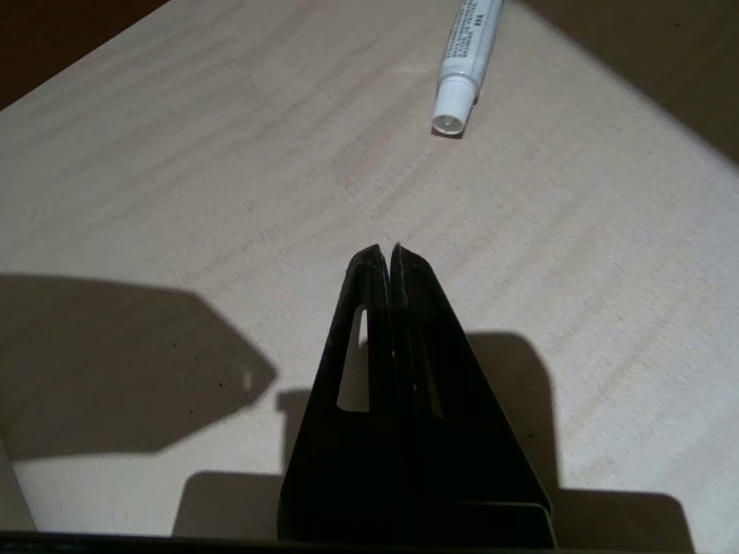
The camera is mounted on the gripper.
Is the tube at (x=463, y=70) less than 10 centimeters from the camera?
A) No
B) Yes
A
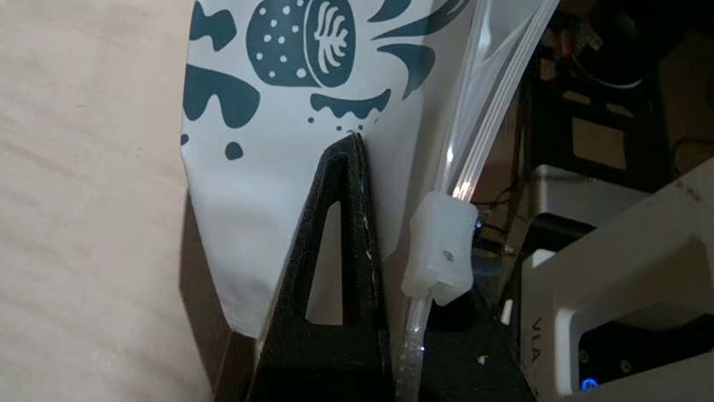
Is pixel (x=160, y=202) less than 10 centimeters from the camera?
A) Yes
B) No
B
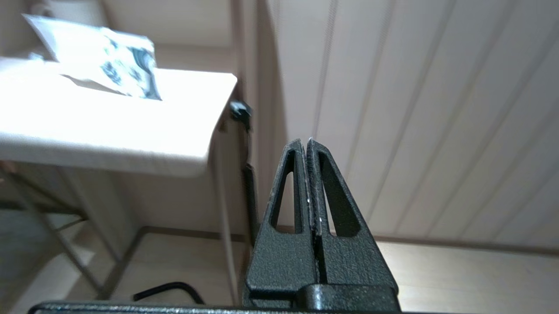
Is pixel (x=274, y=57) less than 100 centimeters from the camera?
A) Yes
B) No
A
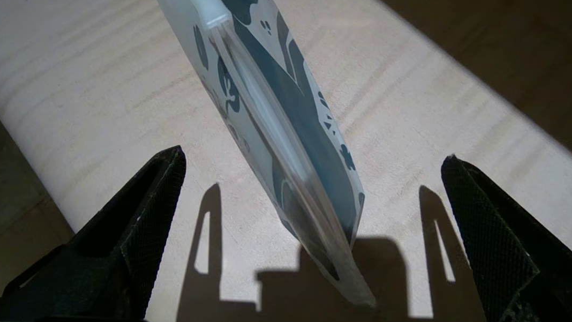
Is pixel (x=496, y=50) less than 12 centimeters from the camera?
A) Yes
B) No
B
